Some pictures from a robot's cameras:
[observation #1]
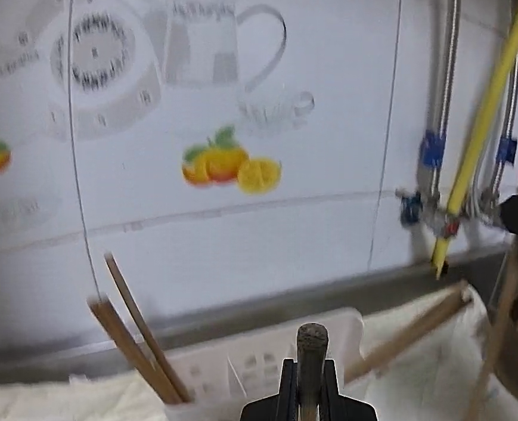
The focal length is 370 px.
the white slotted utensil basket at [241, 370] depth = 31 cm.
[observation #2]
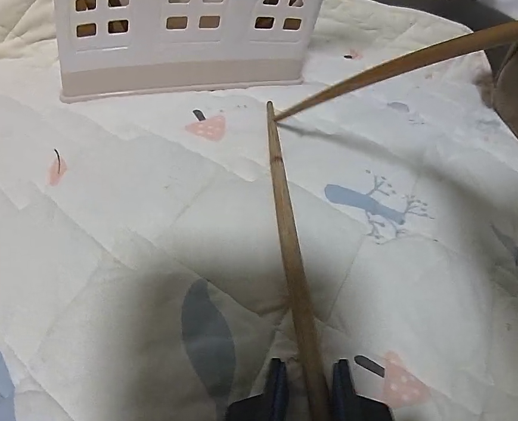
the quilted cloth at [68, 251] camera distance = 15 cm.
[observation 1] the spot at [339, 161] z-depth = 40 cm.
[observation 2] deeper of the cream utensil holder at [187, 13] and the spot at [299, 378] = The cream utensil holder at [187, 13].
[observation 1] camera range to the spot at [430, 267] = 49 cm.
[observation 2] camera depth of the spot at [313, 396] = 11 cm.
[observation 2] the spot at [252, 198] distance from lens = 18 cm.
